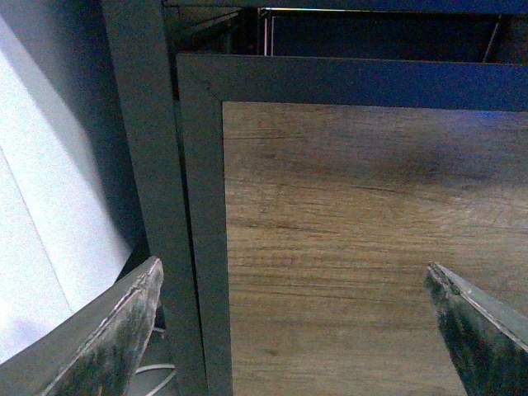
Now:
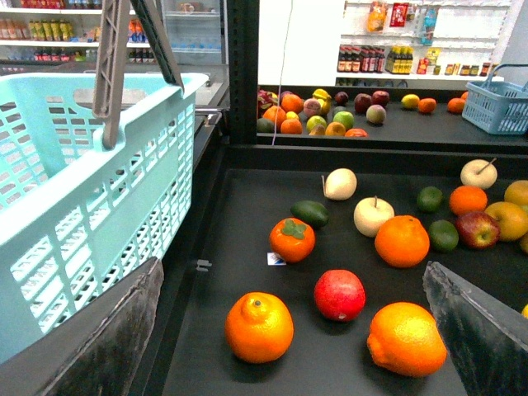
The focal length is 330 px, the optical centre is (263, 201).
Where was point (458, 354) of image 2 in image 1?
on the gripper
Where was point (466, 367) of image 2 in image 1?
on the gripper
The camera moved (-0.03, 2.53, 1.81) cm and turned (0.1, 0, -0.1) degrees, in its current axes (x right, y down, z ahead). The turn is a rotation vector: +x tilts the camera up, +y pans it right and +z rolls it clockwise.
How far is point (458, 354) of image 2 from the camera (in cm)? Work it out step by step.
In image 1: it moves with the camera, so can't triangulate
Estimated depth ≈ 8.6 cm
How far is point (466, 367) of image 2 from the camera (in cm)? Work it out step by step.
In image 1: it moves with the camera, so can't triangulate
Estimated depth ≈ 8.4 cm
